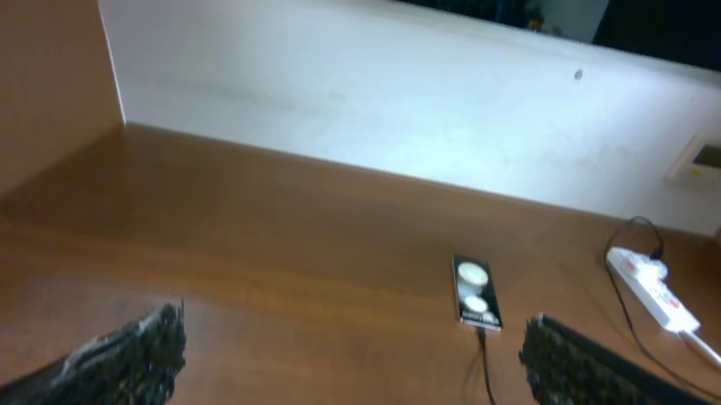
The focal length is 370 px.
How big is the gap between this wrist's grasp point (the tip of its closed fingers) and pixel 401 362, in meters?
0.442

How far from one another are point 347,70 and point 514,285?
0.574 meters

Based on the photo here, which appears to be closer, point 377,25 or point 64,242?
point 64,242

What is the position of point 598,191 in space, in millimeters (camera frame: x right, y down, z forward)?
(637, -31, 973)

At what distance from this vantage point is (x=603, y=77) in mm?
819

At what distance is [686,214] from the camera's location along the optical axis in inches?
39.28

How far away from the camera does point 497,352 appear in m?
0.538

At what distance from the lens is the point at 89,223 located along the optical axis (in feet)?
1.952

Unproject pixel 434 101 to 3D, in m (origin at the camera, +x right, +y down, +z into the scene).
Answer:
(0.173, -0.240, 0.862)

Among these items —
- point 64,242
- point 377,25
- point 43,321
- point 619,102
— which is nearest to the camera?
point 43,321

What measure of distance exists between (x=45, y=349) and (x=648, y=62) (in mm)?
1172

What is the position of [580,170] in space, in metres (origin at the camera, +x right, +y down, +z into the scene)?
(0.569, -0.085, 0.941)

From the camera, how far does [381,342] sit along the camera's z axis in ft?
1.689

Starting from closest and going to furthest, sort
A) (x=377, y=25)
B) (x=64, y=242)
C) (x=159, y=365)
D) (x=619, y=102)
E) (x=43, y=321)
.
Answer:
1. (x=159, y=365)
2. (x=43, y=321)
3. (x=64, y=242)
4. (x=377, y=25)
5. (x=619, y=102)

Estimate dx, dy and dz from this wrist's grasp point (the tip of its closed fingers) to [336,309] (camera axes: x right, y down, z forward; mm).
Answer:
(-36, 126, 453)

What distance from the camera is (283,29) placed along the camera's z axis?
31.17 inches

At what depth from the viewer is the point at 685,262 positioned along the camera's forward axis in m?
0.869

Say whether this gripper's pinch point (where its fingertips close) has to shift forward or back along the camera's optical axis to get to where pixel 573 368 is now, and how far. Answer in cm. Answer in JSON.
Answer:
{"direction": "back", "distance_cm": 1.7}

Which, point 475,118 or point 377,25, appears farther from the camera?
point 475,118

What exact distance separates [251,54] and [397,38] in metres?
0.326

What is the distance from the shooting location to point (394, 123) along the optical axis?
89.2cm

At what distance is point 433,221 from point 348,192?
19.9cm

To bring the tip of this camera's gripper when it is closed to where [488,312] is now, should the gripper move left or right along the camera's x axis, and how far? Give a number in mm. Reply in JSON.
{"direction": "right", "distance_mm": 211}

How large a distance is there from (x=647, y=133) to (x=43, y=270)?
122.9 centimetres

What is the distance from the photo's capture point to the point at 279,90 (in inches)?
33.87

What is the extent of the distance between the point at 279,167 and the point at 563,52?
688 millimetres
